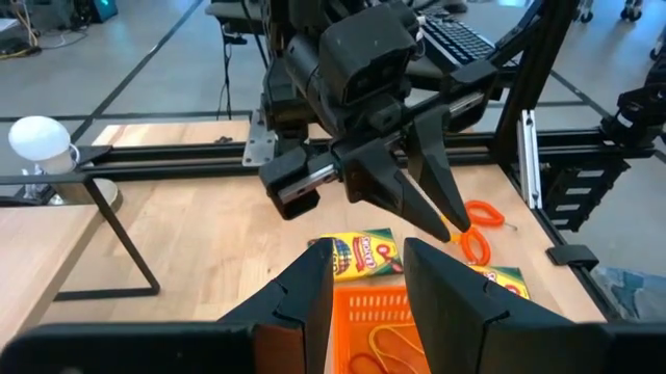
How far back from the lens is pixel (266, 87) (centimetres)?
Approximately 48.7 centimetres.
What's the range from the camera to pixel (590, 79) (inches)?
Approximately 111.1 inches.
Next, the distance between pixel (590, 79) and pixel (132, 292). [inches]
Approximately 140.6 inches.
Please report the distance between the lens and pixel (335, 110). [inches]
Approximately 9.1 inches.
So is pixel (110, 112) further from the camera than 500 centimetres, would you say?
No.
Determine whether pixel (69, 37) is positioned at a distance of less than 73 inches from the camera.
No.
